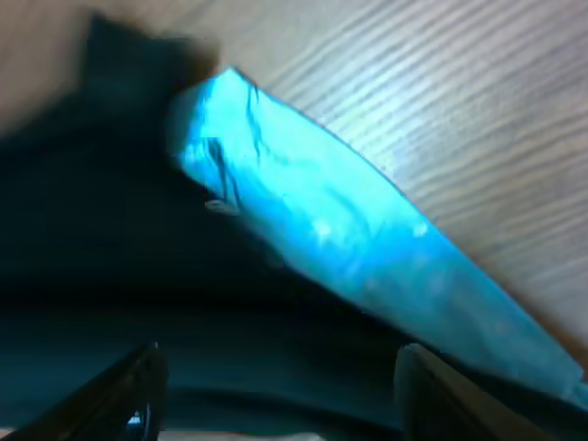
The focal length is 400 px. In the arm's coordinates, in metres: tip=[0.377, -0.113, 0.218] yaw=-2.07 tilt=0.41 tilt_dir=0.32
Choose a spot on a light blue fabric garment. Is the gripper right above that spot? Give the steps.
Light blue fabric garment: pixel (316, 201)
Spot straight below the gripper: (369, 222)
Offset right in the picture ≈ -0.041 m
Offset up in the picture ≈ 0.015 m
Picture right, in the arm's axes = (cos(yaw), sin(yaw)) = (cos(-2.07), sin(-2.07)) = (-0.479, -0.878)
Picture up, in the arm's axes = (-sin(yaw), cos(yaw)) = (0.878, -0.479)
Move = offset right · picture right + offset up · picture up = -0.041 · (-0.479, -0.878) + 0.015 · (0.878, -0.479) = (0.033, 0.029) m
Goal = tip + move = (0.377, -0.113) + (0.033, 0.029) = (0.410, -0.084) m
Distance to move = √(0.033² + 0.029²) = 0.044 m
Lined up (within 0.02 m)? 0.044 ≥ 0.02, so no
